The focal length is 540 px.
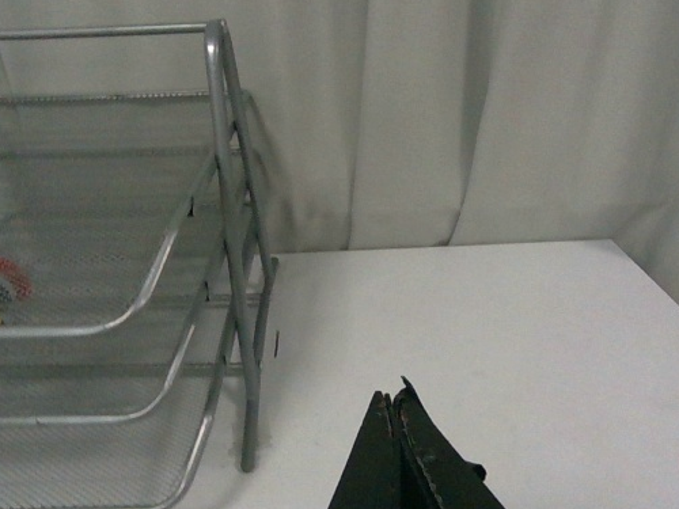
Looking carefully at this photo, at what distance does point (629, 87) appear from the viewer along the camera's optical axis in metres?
0.550

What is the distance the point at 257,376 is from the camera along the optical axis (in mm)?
410

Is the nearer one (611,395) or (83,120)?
(611,395)

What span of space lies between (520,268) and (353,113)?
0.249m

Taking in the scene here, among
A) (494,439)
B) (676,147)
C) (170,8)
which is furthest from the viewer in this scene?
(676,147)

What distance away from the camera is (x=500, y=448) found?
1.263ft

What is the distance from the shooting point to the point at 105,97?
53.8 cm

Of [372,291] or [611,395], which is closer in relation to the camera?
[611,395]

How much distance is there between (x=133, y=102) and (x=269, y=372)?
30.4cm

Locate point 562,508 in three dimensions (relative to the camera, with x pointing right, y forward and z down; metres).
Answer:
(0.144, 0.342, 0.164)

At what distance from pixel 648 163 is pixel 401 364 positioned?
0.368 metres

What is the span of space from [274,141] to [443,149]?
17.3 cm

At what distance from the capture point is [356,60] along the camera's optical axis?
1.693 feet

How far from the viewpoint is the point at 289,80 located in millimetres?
515

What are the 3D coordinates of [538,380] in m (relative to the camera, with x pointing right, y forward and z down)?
(0.164, 0.446, 0.105)

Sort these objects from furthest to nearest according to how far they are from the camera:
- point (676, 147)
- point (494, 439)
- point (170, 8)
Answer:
point (676, 147) → point (170, 8) → point (494, 439)

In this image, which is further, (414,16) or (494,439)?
(414,16)

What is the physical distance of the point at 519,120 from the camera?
0.545m

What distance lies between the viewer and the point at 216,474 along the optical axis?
0.363m

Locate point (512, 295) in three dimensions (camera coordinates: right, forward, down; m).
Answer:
(0.176, 0.554, 0.042)

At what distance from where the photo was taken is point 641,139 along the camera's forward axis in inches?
22.89

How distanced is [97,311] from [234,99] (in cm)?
22.0

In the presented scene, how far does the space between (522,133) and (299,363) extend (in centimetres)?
32.0
